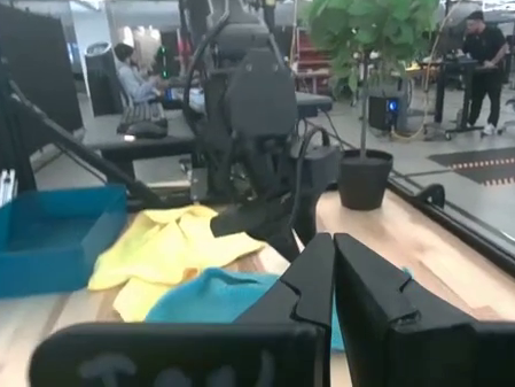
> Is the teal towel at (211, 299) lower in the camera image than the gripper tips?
Yes.
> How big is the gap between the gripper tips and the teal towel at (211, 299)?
About 38.6 centimeters.
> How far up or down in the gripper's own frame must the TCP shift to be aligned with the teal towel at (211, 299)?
Down 23.7 centimeters.
